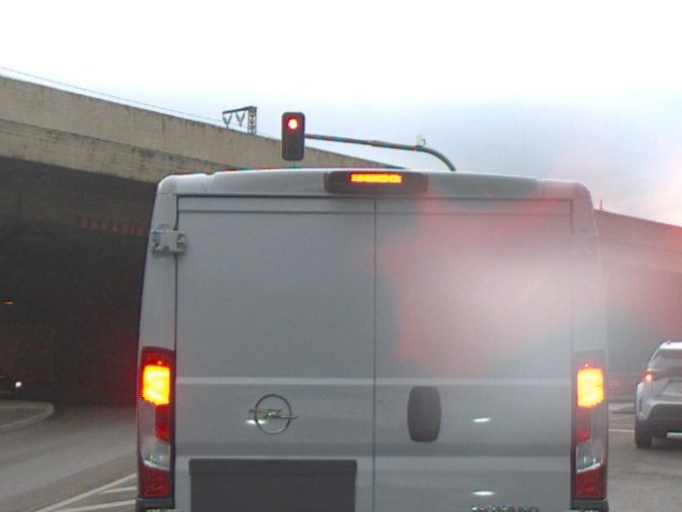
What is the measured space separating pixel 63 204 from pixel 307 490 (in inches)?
1424

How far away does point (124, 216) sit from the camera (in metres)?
43.6

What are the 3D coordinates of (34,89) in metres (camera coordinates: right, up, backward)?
(-7.21, 3.73, -38.29)

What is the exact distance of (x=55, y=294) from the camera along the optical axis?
68.0 metres

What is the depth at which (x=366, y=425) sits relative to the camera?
264 inches

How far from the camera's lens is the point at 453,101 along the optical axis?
36207 millimetres

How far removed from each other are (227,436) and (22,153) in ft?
105

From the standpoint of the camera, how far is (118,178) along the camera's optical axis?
40292 millimetres

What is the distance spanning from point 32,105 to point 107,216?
5.65 metres

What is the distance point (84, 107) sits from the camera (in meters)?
39.4

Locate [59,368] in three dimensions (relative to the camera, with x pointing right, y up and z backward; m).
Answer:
(-12.85, -4.93, -73.73)

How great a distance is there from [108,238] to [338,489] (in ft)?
128

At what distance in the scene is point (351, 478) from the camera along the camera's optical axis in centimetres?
668

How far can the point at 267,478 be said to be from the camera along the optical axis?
6702 millimetres

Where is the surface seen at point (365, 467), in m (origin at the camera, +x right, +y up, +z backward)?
(0.10, -0.85, -6.70)

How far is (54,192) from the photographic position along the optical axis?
41795 millimetres
